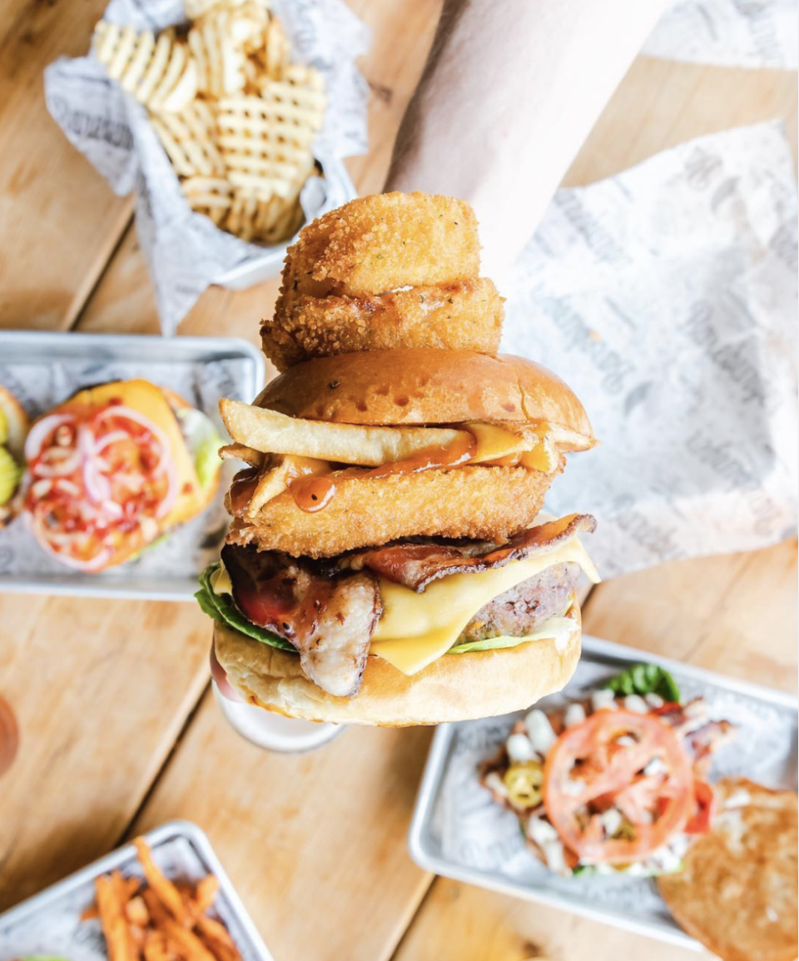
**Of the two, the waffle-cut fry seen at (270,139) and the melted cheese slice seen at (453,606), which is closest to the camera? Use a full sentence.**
Checking the waffle-cut fry seen at (270,139) against the melted cheese slice seen at (453,606), the one with less depth is the melted cheese slice.

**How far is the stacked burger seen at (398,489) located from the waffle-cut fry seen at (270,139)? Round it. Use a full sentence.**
The actual distance between the stacked burger seen at (398,489) and the waffle-cut fry seen at (270,139) is close to 10 inches.

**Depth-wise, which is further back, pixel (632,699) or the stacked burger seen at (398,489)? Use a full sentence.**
Between the stacked burger seen at (398,489) and pixel (632,699), the one that lies farther from the camera is pixel (632,699).

